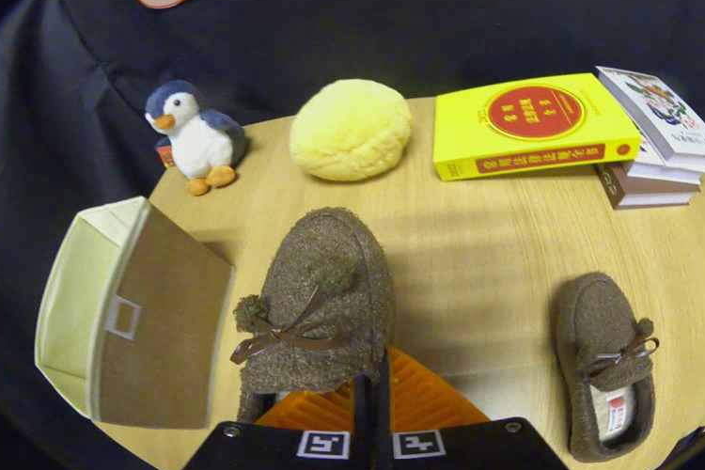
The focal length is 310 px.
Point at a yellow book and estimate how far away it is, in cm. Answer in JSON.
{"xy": [538, 123], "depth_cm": 32.1}
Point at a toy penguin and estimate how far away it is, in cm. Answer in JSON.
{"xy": [208, 139], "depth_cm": 43.1}
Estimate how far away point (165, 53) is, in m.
0.533
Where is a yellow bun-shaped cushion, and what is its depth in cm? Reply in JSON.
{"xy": [350, 130], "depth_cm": 33.9}
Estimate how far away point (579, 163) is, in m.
0.298
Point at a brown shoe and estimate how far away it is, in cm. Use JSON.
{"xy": [604, 344], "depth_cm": 17.7}
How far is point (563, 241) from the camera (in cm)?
29.8
